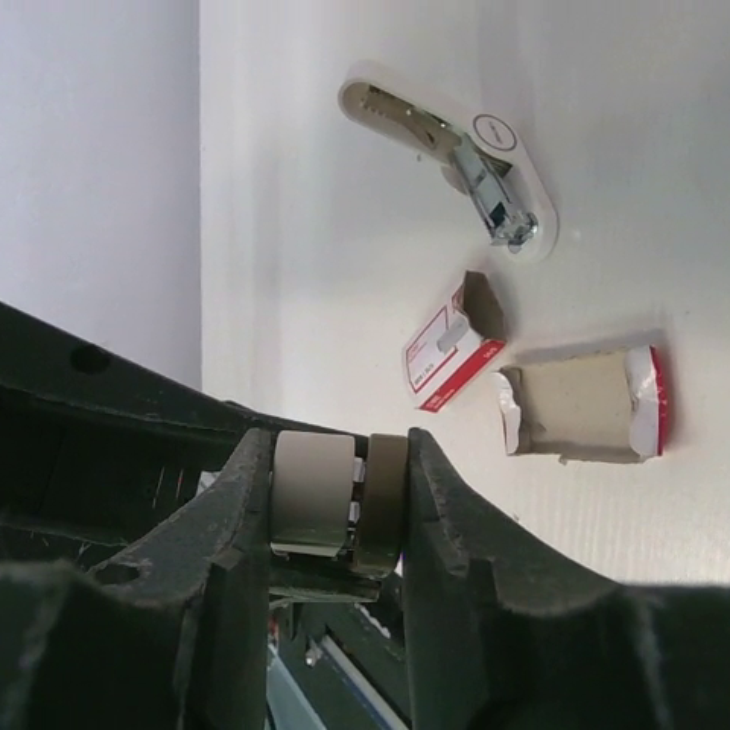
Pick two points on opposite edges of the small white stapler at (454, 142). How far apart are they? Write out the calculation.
Physical size ≈ 10.6 cm
Opposite edges: (362, 62), (558, 234)
Size in pixels = √((558 − 362)² + (234 − 62)²) = 261 px
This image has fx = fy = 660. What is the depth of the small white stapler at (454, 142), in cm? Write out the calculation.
Depth = focal length × physical size ÷ size in pixels = 660 × 10.6 ÷ 261 = 26.8 cm
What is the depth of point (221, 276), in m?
0.720
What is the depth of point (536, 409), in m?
0.275
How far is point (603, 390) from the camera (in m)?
0.242
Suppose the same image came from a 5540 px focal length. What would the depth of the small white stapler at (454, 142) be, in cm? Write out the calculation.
Depth = focal length × physical size ÷ size in pixels = 5540 × 10.6 ÷ 261 = 225.0 cm
